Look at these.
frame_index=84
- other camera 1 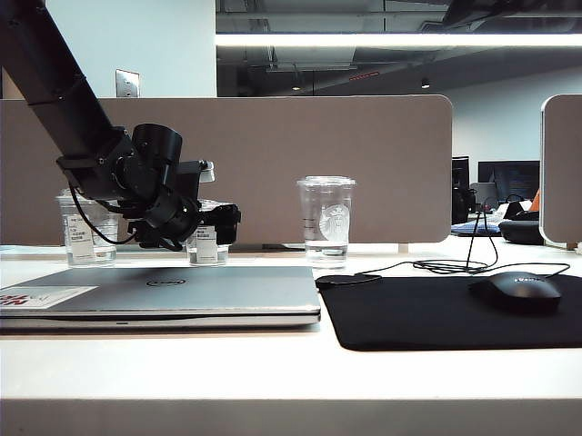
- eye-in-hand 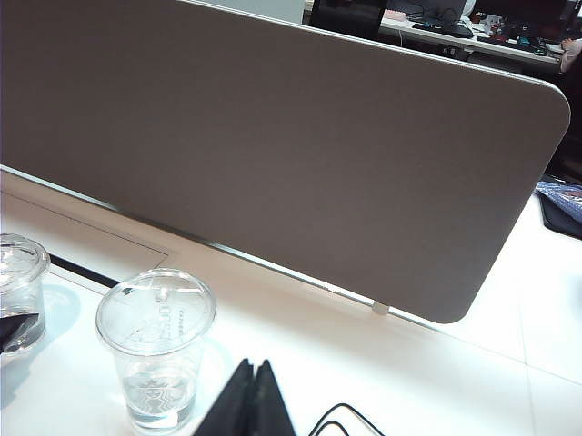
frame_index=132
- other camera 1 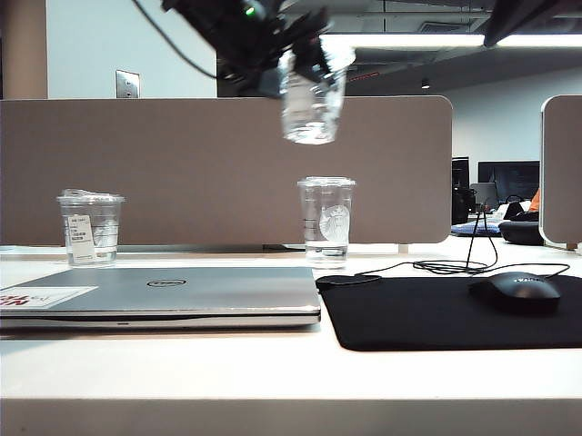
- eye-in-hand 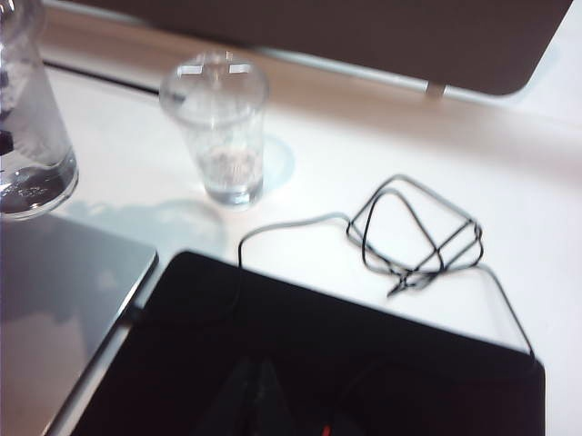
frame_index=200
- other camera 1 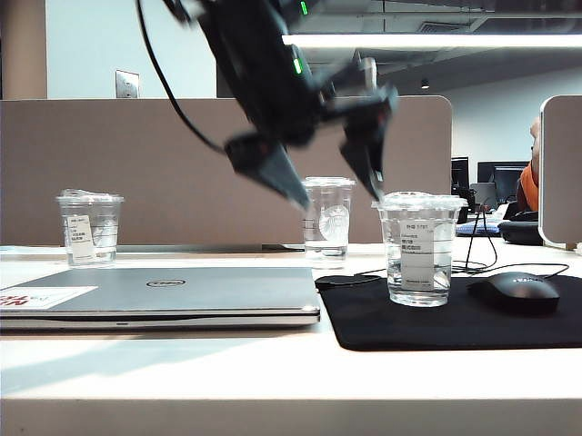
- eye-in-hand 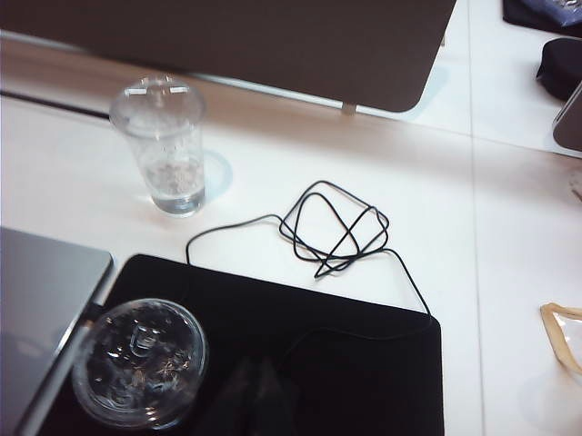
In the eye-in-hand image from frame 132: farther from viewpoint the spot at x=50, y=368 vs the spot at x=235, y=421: the spot at x=50, y=368
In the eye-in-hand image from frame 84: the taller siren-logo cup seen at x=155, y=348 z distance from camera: 31.8 cm
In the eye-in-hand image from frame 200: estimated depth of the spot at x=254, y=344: 42.7 cm
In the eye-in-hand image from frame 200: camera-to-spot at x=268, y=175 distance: 57.7 cm
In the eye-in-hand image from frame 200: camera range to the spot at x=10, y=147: 57.6 cm
